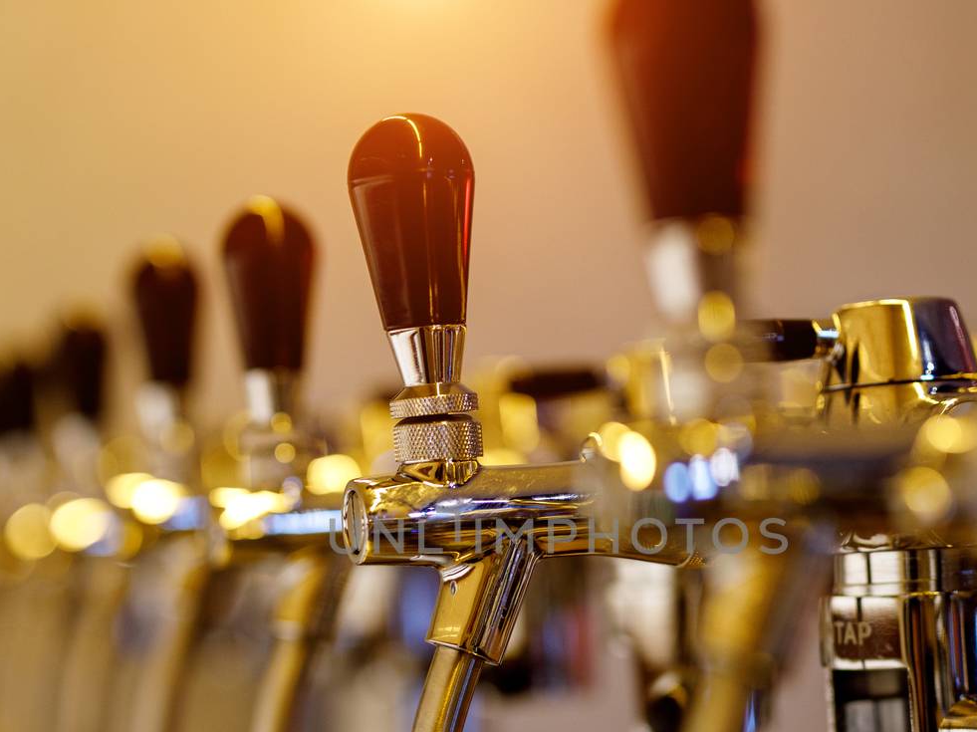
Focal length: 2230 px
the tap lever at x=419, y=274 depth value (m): 0.663
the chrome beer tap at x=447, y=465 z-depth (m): 0.662
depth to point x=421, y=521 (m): 0.655
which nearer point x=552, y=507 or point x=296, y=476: point x=552, y=507
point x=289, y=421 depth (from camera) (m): 0.800
